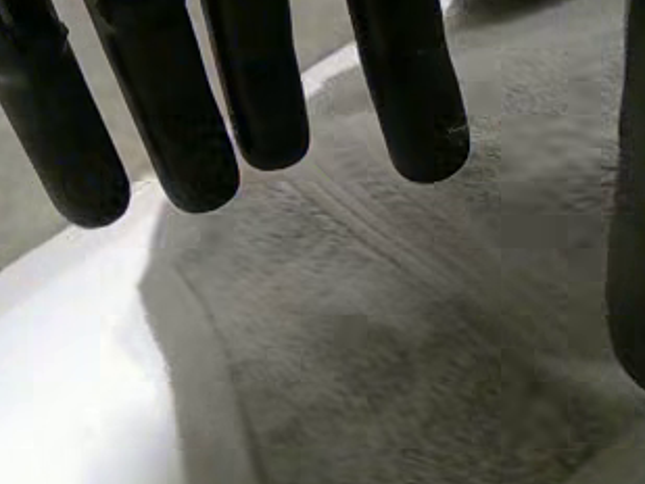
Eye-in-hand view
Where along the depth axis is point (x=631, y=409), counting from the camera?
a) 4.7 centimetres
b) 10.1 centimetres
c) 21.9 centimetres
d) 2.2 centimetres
c) 21.9 centimetres
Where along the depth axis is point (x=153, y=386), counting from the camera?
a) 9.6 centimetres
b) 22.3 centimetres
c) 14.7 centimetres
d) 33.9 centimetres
d) 33.9 centimetres
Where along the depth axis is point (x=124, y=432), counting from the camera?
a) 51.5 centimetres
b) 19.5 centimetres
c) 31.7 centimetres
c) 31.7 centimetres
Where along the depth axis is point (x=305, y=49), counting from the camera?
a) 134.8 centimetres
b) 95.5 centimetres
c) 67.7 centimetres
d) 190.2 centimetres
c) 67.7 centimetres
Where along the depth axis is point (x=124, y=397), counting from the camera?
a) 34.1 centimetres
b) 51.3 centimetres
a) 34.1 centimetres
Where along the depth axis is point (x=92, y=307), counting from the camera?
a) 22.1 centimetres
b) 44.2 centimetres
b) 44.2 centimetres
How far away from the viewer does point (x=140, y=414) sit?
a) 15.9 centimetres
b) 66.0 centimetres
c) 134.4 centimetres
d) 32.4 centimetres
d) 32.4 centimetres
